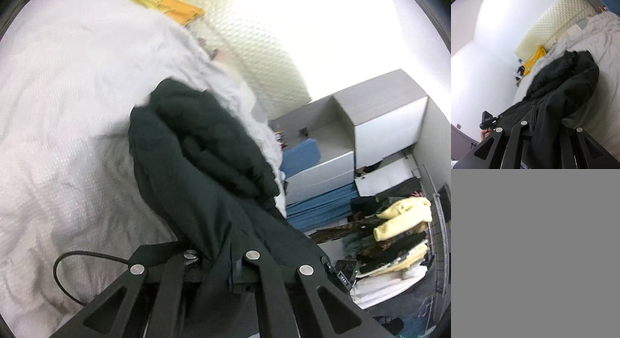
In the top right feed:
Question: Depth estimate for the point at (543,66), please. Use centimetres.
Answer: 89.9cm

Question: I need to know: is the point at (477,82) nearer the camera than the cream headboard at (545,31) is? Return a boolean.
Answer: false

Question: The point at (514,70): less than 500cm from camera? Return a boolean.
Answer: true

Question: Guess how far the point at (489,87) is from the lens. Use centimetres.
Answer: 154.3cm

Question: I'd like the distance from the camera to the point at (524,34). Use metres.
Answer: 1.314m

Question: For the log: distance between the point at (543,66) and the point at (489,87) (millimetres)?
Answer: 1303mm

